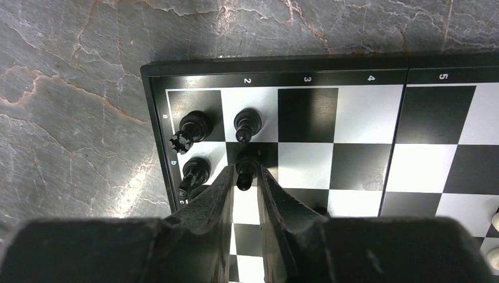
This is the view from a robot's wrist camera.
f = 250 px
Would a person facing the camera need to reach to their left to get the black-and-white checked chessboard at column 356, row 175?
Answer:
yes
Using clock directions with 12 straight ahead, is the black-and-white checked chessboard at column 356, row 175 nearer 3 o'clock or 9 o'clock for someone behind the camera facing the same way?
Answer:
3 o'clock
